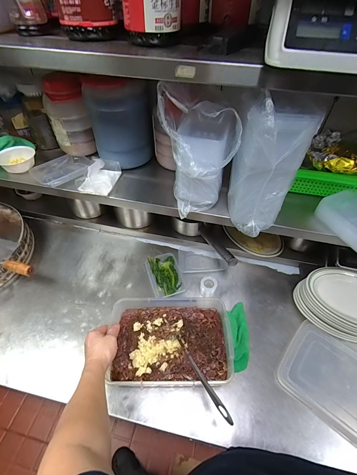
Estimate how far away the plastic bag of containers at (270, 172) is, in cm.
51.1
